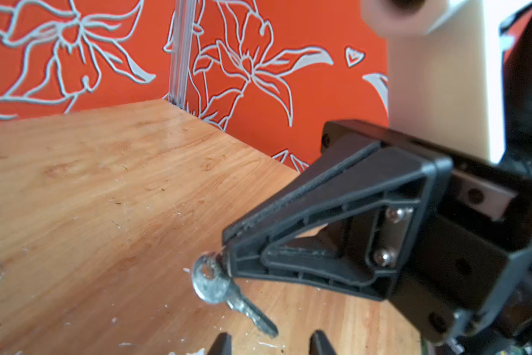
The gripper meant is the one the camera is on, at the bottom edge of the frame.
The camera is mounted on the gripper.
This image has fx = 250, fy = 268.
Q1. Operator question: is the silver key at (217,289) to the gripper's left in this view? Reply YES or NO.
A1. YES

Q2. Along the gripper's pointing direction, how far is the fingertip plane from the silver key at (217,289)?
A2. About 0.7 cm

